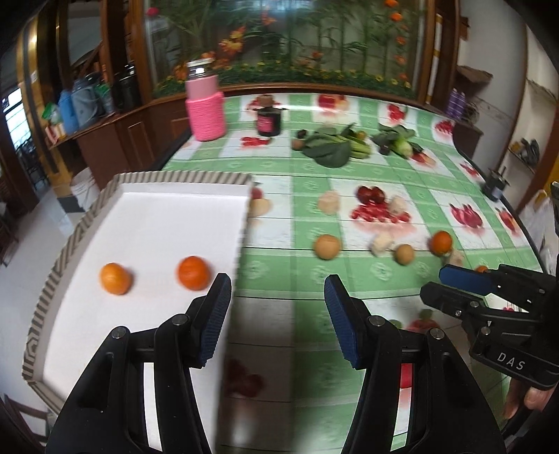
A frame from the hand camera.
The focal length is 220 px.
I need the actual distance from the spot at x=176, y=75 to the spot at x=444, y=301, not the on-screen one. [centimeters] 148.8cm
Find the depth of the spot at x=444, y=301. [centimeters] 11.1cm
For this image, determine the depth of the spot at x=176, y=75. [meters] 0.958m
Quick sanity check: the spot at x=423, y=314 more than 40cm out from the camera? no
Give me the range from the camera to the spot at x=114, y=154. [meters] 1.047m
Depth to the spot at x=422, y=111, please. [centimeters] 46.2cm
